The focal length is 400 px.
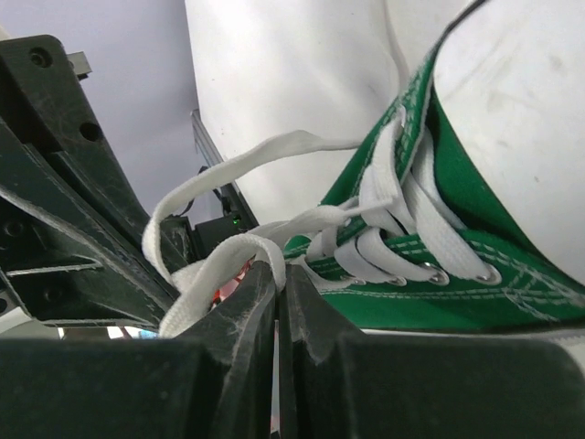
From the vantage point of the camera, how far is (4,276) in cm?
14.7

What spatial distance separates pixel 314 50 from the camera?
0.24 metres

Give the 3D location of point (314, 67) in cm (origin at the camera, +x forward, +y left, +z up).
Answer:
(24.3, -1.4, 9.4)

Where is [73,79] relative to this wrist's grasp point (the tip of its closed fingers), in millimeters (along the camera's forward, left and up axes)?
(3, 81, 73)

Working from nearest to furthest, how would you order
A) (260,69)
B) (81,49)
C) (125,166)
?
1. (260,69)
2. (81,49)
3. (125,166)

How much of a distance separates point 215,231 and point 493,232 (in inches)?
16.98

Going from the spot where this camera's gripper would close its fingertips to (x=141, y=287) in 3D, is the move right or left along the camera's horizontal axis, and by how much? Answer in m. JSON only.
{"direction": "left", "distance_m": 0.044}

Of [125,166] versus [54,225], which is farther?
[125,166]

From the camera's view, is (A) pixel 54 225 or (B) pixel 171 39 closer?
(A) pixel 54 225

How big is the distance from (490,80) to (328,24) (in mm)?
153

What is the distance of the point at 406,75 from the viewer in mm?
169

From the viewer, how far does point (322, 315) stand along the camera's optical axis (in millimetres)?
92

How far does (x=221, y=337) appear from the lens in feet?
0.25

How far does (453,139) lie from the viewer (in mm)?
97

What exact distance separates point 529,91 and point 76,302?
0.17 metres

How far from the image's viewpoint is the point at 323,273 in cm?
15.8

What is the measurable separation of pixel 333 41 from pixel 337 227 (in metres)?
0.12

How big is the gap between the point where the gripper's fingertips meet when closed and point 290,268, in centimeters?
1.8

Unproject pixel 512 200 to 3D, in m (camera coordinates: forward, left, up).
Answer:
(0.089, -0.050, 0.004)

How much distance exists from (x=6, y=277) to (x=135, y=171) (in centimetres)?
62.3

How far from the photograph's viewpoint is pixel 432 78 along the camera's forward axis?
0.332ft

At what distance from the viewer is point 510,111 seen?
83 mm

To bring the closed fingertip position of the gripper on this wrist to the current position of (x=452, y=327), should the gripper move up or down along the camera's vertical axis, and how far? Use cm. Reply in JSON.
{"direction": "down", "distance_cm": 2.1}

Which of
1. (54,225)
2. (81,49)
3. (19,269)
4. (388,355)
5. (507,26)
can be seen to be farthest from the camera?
(81,49)

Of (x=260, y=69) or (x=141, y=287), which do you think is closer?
(x=141, y=287)

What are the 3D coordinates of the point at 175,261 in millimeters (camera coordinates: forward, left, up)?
(131, 39, -14)

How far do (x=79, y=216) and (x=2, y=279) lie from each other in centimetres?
6.0
